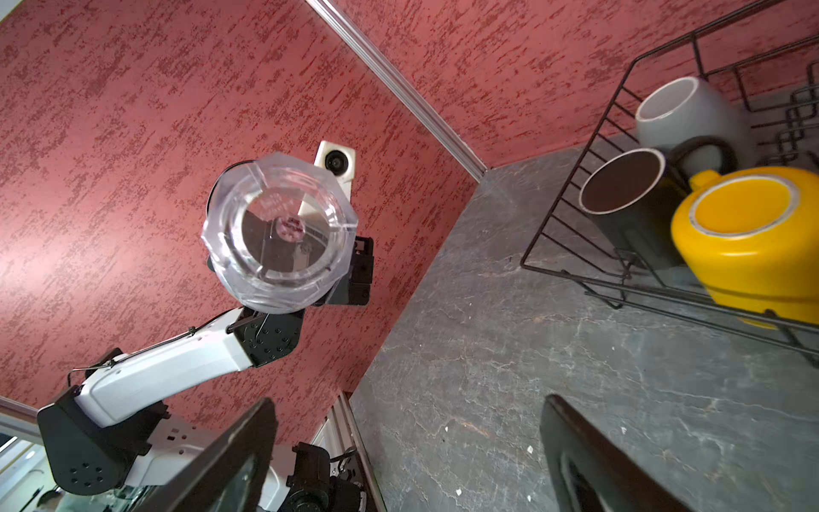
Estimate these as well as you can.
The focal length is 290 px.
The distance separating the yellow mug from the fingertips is 25.3 centimeters.
